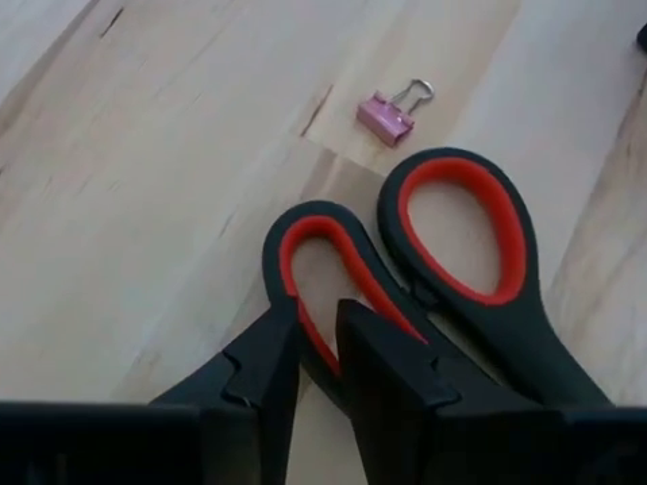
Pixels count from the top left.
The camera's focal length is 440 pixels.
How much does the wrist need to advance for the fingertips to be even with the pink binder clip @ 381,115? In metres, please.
0.039 m or so.
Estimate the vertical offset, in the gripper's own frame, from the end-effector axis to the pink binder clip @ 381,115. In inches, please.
Move 1.9 in up.
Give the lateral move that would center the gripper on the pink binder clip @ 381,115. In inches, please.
0.9 in to the right, roughly.
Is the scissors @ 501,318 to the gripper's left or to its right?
Right, no doubt.
